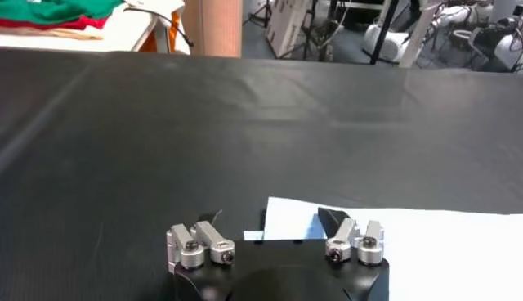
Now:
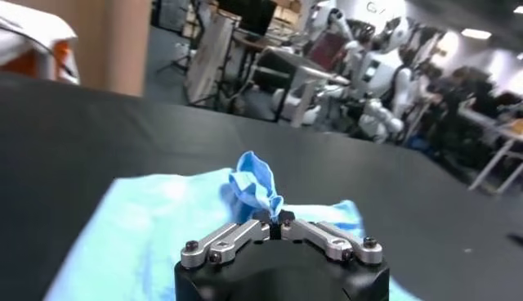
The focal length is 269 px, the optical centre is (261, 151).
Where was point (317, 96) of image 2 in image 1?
[433, 25]
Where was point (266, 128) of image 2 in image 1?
[436, 77]
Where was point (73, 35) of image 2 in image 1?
[182, 3]
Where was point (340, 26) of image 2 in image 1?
out of view
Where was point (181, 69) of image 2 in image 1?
[261, 21]
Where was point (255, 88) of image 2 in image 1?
[340, 29]
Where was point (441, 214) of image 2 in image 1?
out of view
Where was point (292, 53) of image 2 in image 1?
out of view
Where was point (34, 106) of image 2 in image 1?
[202, 87]
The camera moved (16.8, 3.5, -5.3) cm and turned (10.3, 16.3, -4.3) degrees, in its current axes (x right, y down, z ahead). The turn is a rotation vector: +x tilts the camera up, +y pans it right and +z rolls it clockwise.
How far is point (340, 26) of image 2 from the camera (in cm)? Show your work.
Match in image 1: out of view, so can't triangulate
Estimated depth ~ 272.1 cm
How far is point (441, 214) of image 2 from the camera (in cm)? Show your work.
Match in image 1: out of view, so can't triangulate
Estimated depth ~ 55.5 cm
